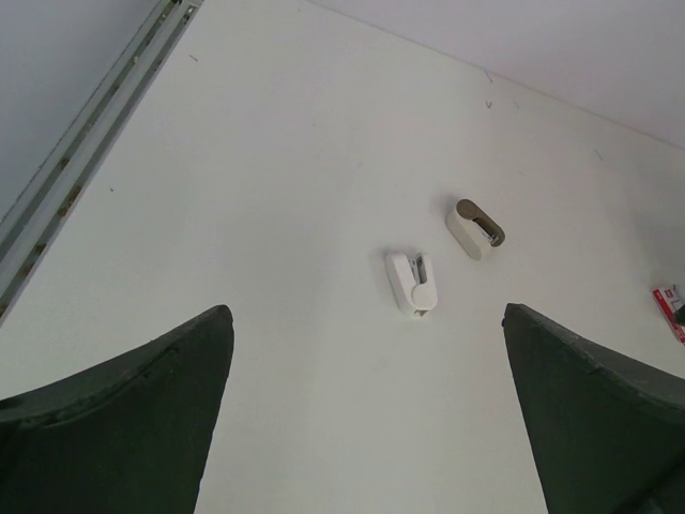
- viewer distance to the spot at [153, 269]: 41.3 centimeters
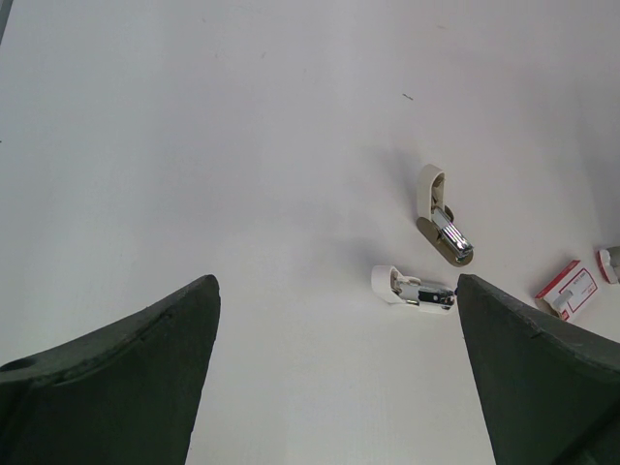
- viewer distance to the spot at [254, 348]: 35.6 centimeters
